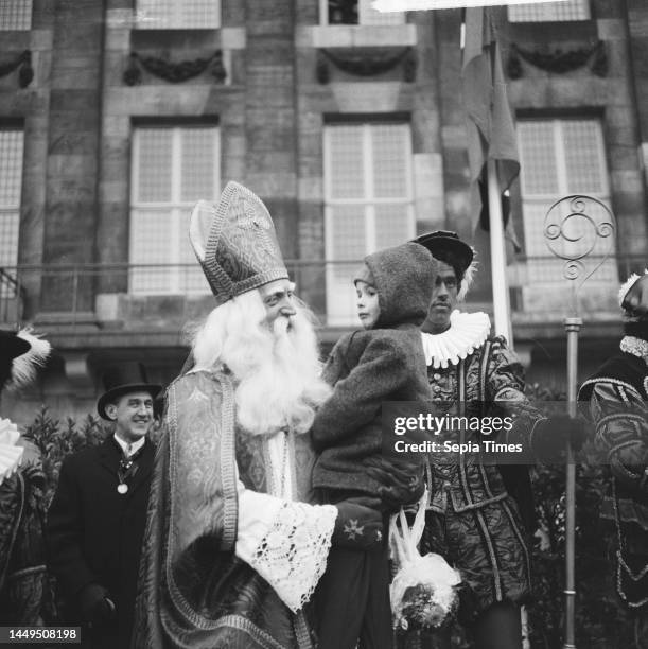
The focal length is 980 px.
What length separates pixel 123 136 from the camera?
1255 cm

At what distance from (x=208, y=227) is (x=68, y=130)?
9408 millimetres

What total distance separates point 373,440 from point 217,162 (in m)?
10.0

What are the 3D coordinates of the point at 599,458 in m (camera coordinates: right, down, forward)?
(1.21, 0.59, 4.31)

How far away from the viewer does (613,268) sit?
11.7 meters

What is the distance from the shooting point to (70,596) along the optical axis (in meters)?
4.48

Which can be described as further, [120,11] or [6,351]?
[120,11]

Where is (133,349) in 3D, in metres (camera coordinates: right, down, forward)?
(-2.28, 0.30, 11.71)

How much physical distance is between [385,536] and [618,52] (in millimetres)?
10029

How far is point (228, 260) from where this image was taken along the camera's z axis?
11.5 ft

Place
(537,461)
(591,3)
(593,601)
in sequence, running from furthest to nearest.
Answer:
1. (591,3)
2. (593,601)
3. (537,461)

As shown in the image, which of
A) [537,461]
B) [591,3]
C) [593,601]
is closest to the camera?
[537,461]

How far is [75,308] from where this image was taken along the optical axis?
39.0ft

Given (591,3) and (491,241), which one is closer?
(491,241)

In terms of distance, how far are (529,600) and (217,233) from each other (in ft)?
6.20

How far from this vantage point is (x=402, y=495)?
10.5 ft

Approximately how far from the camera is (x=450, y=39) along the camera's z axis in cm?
1266

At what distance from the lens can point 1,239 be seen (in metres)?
12.2

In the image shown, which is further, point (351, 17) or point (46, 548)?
point (351, 17)

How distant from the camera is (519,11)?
39.9 feet

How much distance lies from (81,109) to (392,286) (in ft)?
33.1

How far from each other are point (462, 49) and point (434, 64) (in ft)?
20.2

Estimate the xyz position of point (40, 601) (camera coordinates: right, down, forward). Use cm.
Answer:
(-130, 128, 452)
